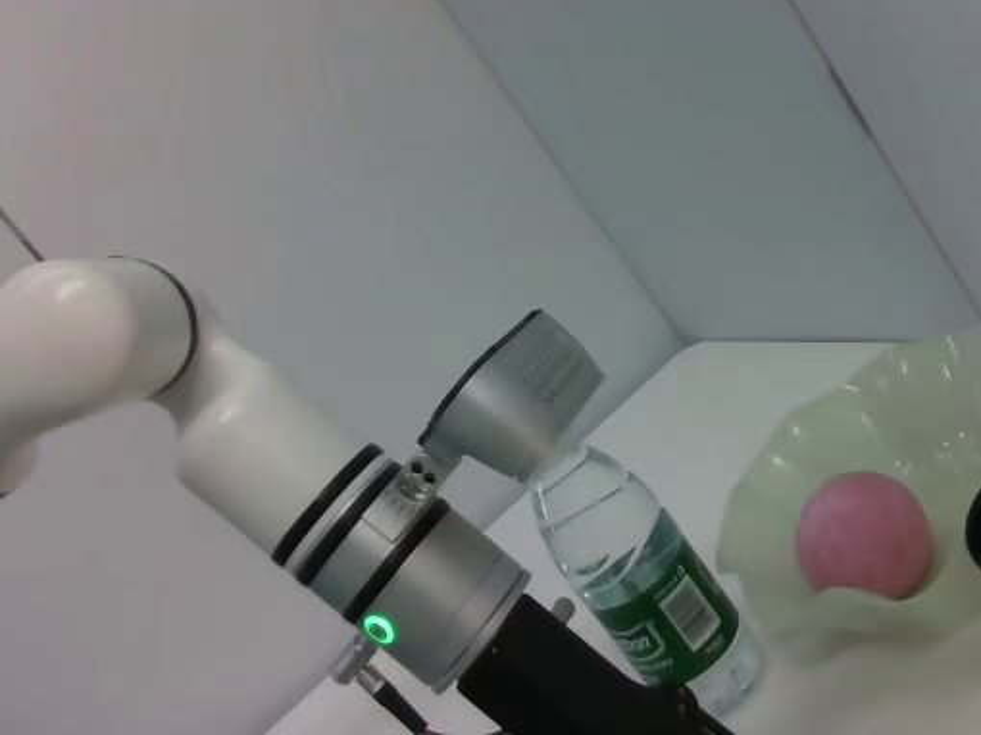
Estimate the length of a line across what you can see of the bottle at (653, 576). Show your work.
Real size ~ 5.6 cm
Opposite edges: (599, 619), (692, 547)
Size in the image = sqrt((692 - 599)**2 + (619 - 547)**2) = 118 px
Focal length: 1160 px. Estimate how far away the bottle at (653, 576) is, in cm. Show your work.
Distance = focal length * real size / size in the image = 1160 * 5.6 / 118 = 55.1 cm
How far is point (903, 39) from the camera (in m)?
0.620
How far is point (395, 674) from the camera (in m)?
0.841
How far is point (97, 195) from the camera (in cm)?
86.9
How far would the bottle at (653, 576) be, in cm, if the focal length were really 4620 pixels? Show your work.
Distance = focal length * real size / size in the image = 4620 * 5.6 / 118 = 219.3 cm
